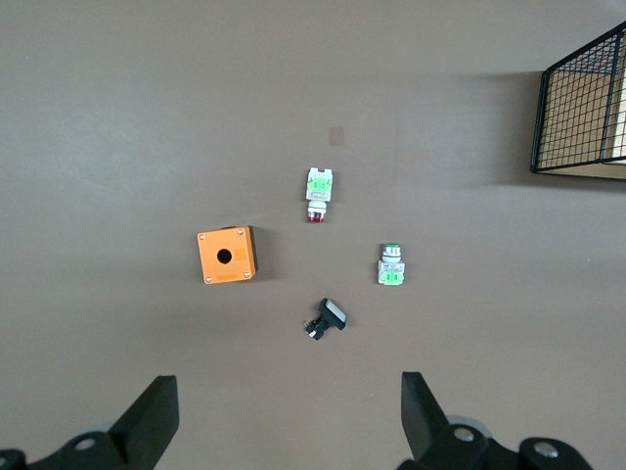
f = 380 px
Question: Give the 3D distance separating pixel (20, 218) and pixel (462, 45).
Answer: Roughly 0.758 meters.

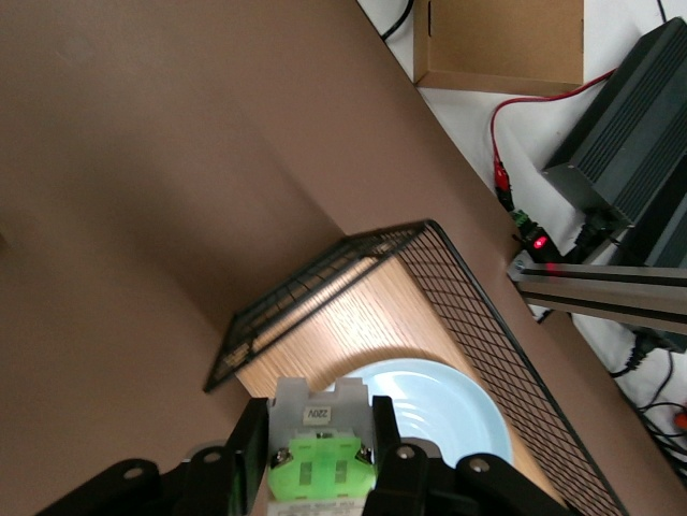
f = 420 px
Question: Give the 3D distance separating pixel (151, 468) and pixel (667, 215).
Answer: Roughly 0.608 meters.

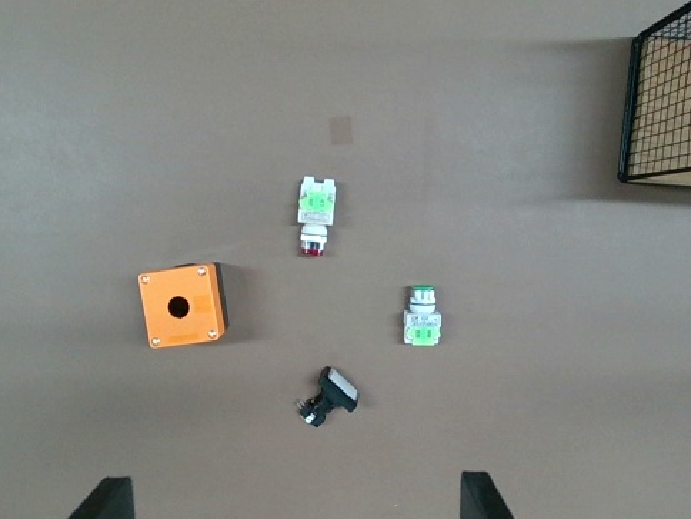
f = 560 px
Question: Give the 3D distance separating pixel (517, 330) and pixel (460, 165).
Answer: Roughly 0.197 meters.

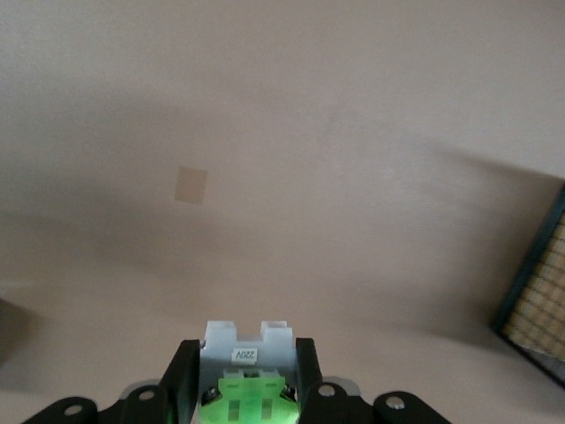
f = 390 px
Question: Give the 3D distance separating pixel (480, 354) and pixel (224, 276).
Answer: Roughly 0.266 meters.

